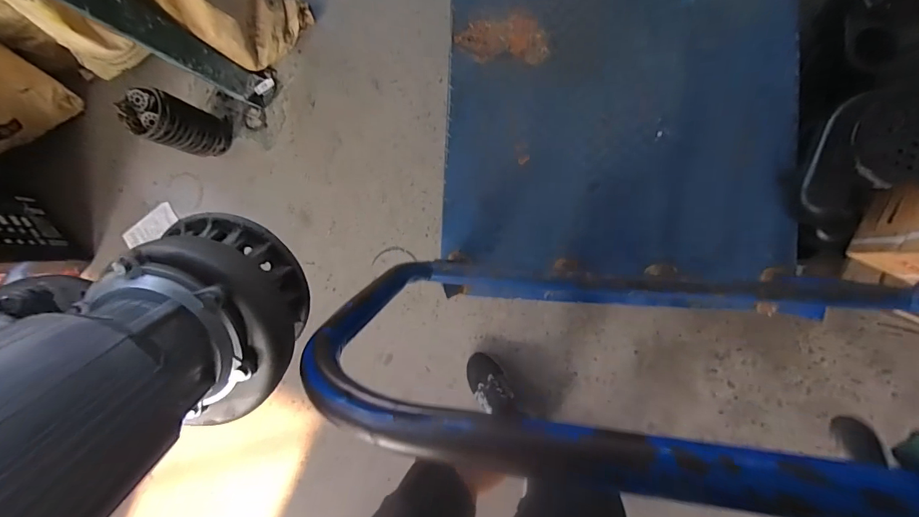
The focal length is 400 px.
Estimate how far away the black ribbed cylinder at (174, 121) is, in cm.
117.3
